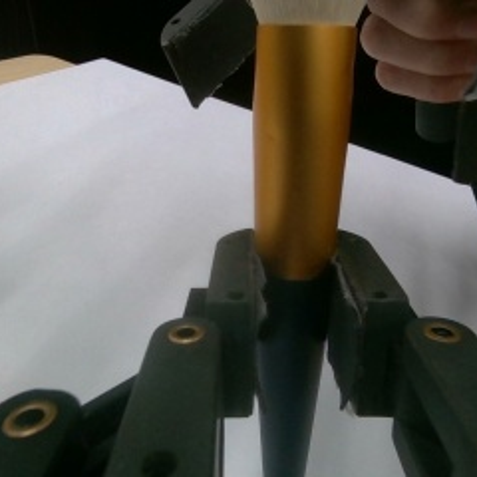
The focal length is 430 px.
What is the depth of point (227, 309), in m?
0.074
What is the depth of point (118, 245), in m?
0.276
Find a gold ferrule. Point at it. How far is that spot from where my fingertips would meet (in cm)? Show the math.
Where the fingertips would meet: pixel (285, 267), depth ≈ 11.4 cm
Gold ferrule: pixel (305, 52), depth ≈ 7.1 cm
Ahead = object depth - fingertip depth = 7.1 - 11.4 = -4.3 cm
Right of the fingertips ≈ 0.0 cm
Down from the fingertips ≈ -3.8 cm
Total distance = sqrt(ahead^2 + right^2 + down^2) = sqrt((-4.3)^2 + 0.0^2 + (-3.8)^2) = 5.7 cm
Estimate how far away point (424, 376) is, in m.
0.062
